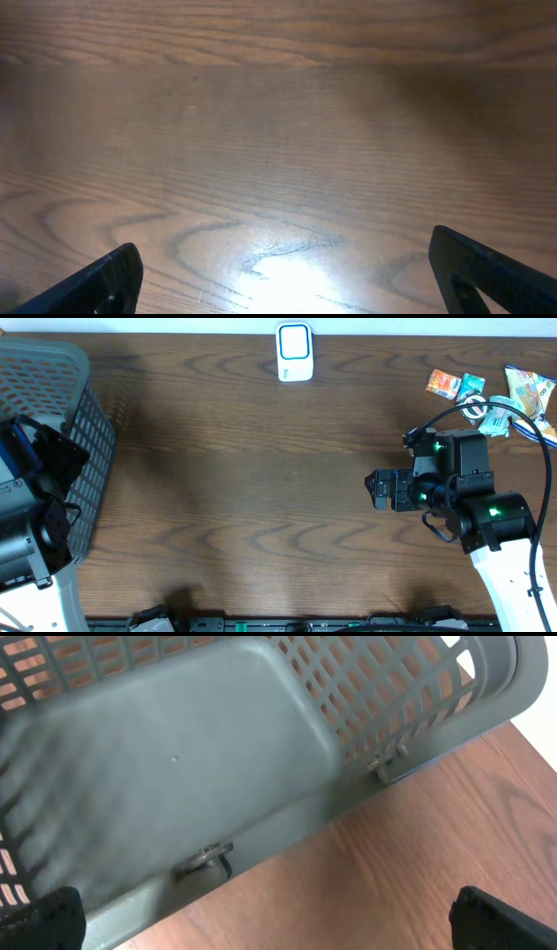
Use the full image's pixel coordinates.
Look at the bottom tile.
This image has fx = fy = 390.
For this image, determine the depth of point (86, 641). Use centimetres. 37.4
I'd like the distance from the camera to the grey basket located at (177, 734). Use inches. 18.1
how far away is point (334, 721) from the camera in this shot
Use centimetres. 49.4
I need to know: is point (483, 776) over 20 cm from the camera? Yes
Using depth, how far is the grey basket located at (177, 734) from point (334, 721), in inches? 7.7
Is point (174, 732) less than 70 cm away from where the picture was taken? Yes
